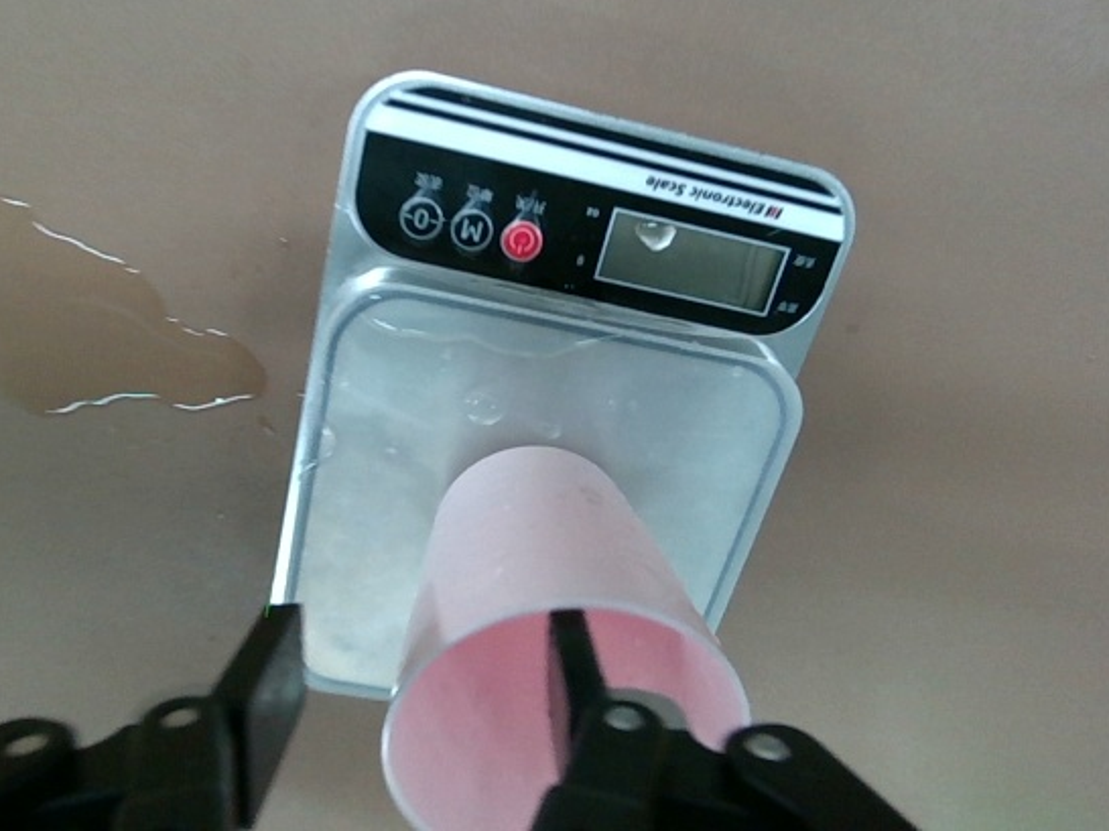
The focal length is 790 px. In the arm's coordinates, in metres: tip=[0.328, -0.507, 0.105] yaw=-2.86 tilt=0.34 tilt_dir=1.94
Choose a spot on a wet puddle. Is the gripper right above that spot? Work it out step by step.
Wet puddle: at (82, 324)
Spot straight below the gripper: (424, 649)
Error right in the picture ≈ -0.110 m
Error up in the picture ≈ 0.031 m
Picture right, in the arm's axes = (cos(yaw), sin(yaw)) = (cos(-2.86), sin(-2.86)) = (-0.961, -0.278)
Picture up, in the arm's axes = (-sin(yaw), cos(yaw)) = (0.278, -0.961)
Move = error right × picture right + error up × picture up = -0.110 × (-0.961, -0.278) + 0.031 × (0.278, -0.961) = (0.114, 0.001) m
Goal = tip + move = (0.328, -0.507) + (0.114, 0.001) = (0.442, -0.506) m
Length of the move = √(0.114² + 0.001²) = 0.114 m
Lined up (within 0.02 m)? 0.114 ≥ 0.02, so no
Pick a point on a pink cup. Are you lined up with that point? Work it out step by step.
Pink cup: at (527, 636)
Spot straight below the gripper: (424, 649)
Error right in the picture ≈ 0.025 m
Error up in the picture ≈ -0.032 m
Picture right, in the arm's axes = (cos(yaw), sin(yaw)) = (cos(-2.86), sin(-2.86)) = (-0.961, -0.278)
Picture up, in the arm's axes = (-sin(yaw), cos(yaw)) = (0.278, -0.961)
Move = error right × picture right + error up × picture up = 0.025 × (-0.961, -0.278) + (-0.032) × (0.278, -0.961) = (-0.033, 0.024) m
Goal = tip + move = (0.328, -0.507) + (-0.033, 0.024) = (0.295, -0.483) m
Length of the move = √((-0.033)² + 0.024²) = 0.041 m
Lined up (within 0.02 m)? 0.041 ≥ 0.02, so no
